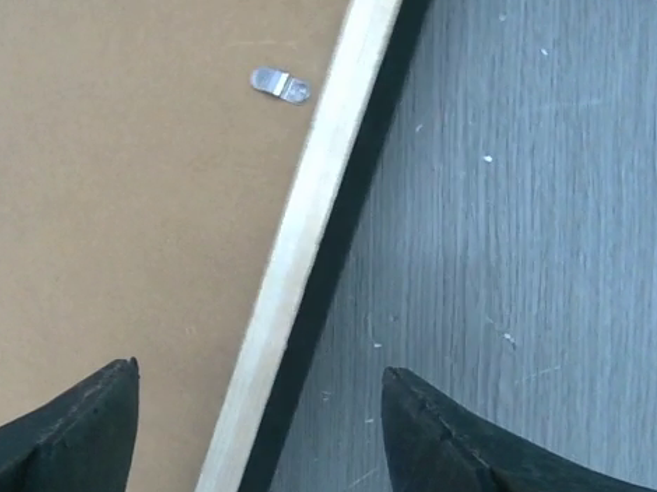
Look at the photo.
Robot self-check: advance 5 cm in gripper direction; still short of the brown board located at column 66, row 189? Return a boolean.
True
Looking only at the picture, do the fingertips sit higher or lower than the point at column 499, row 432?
The fingertips are higher in the picture.
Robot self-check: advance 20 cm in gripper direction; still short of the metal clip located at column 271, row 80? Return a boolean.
False
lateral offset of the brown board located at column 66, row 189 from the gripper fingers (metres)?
About 0.083 m to the left.
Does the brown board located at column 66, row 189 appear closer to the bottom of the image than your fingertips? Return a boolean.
False.
